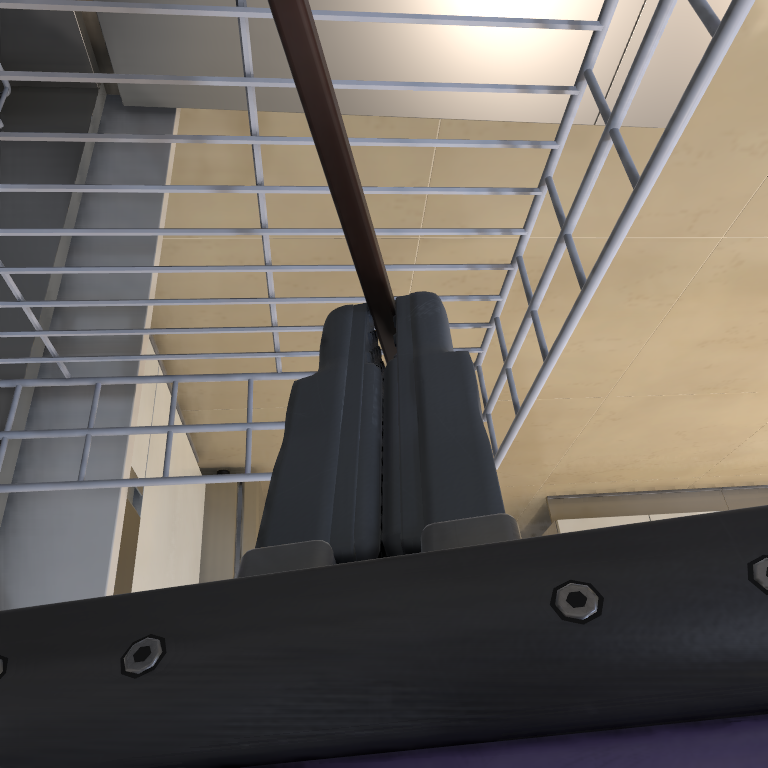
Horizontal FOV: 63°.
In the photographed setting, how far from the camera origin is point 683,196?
1114mm

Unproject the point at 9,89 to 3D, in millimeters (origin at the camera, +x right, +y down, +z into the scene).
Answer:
(-372, -292, 627)

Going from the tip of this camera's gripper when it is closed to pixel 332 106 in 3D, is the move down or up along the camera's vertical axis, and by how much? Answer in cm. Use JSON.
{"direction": "up", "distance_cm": 3.5}

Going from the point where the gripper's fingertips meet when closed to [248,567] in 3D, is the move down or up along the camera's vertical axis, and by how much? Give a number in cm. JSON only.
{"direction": "down", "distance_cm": 3.2}

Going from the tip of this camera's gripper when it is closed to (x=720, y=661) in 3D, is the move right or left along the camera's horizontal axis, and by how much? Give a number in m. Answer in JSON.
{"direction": "right", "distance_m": 0.025}

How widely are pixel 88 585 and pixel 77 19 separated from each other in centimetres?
55.2

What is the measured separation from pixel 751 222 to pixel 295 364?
0.97 metres

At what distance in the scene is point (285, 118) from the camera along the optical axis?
918mm

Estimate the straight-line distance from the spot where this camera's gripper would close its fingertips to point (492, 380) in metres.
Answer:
1.46

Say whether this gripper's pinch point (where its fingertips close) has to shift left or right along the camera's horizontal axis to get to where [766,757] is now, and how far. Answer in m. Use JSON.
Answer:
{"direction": "right", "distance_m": 0.025}

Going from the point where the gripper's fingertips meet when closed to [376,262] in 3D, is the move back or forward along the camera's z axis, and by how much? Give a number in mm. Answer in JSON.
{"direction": "back", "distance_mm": 25}

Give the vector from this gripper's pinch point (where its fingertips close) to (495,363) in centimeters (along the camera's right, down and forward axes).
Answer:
(26.6, -4.1, 136.6)

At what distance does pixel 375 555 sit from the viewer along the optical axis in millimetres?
86

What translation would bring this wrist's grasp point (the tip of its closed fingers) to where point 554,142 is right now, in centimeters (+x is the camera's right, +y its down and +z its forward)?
(8.4, -11.4, 16.8)

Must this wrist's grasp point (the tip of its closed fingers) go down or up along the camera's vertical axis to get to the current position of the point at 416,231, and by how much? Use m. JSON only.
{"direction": "up", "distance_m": 0.079}

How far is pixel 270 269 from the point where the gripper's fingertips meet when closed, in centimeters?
24.4

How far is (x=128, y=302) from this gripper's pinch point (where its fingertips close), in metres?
0.29

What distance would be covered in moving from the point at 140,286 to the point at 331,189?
52.1 centimetres

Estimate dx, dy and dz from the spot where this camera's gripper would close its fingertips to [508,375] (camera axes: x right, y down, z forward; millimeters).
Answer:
(79, 3, 259)

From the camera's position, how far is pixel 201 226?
3.535 ft
